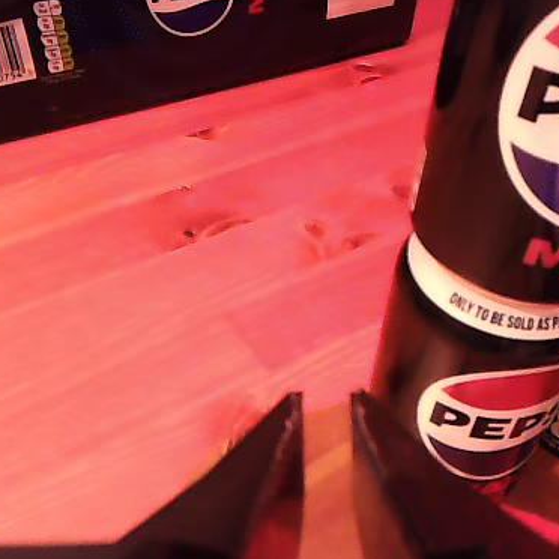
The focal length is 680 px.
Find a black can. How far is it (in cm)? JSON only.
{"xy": [475, 368], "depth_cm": 20.0}
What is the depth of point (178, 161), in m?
0.409
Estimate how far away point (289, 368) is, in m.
0.303
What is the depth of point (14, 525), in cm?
24.5
